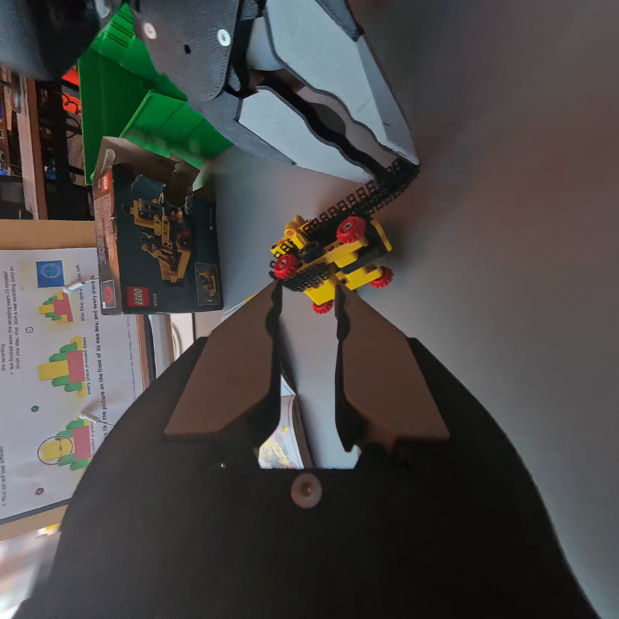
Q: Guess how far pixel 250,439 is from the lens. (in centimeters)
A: 7.0 cm
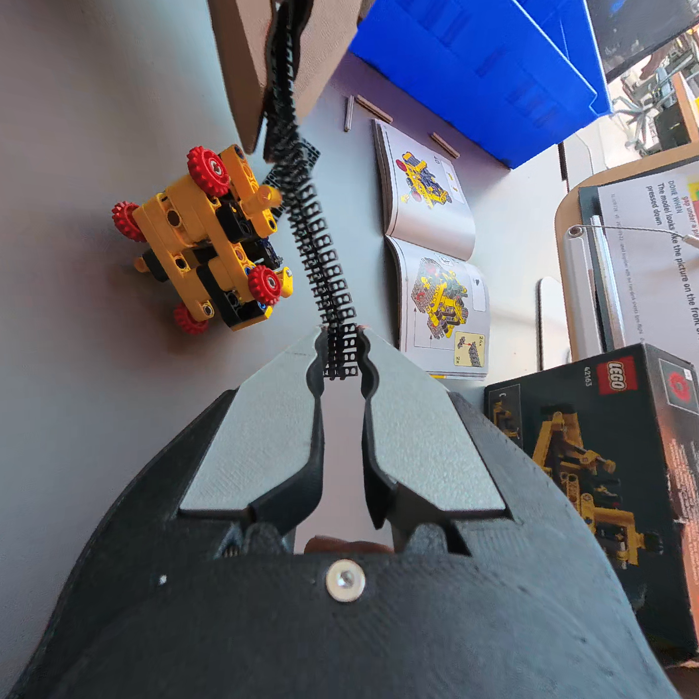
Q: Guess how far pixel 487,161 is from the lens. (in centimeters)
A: 40.2 cm
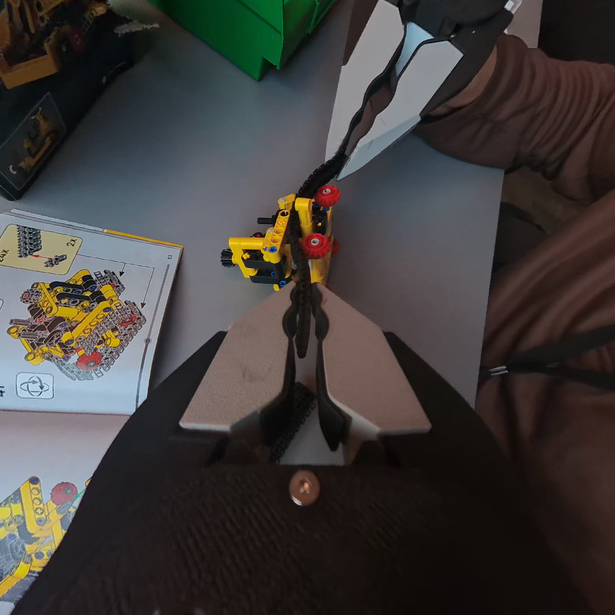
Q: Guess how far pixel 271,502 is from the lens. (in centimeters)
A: 4.8 cm
